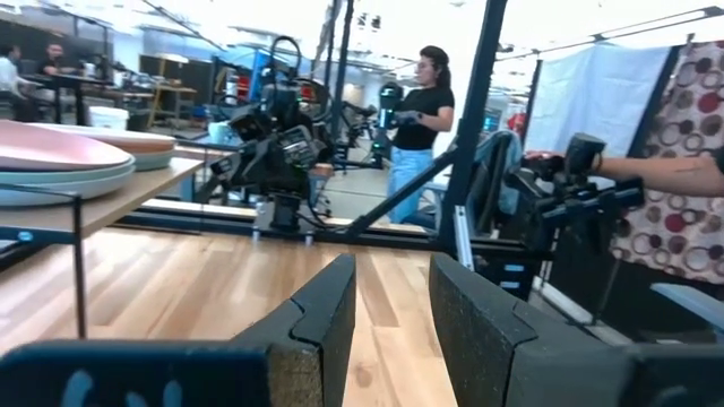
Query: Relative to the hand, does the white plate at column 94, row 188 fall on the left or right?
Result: left
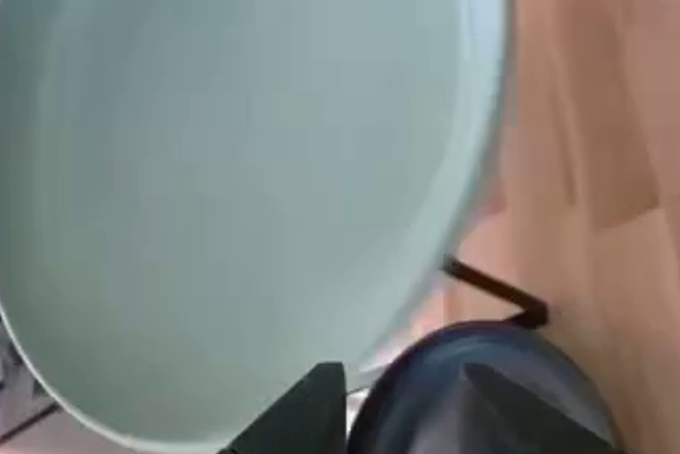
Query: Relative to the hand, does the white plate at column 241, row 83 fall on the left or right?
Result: left
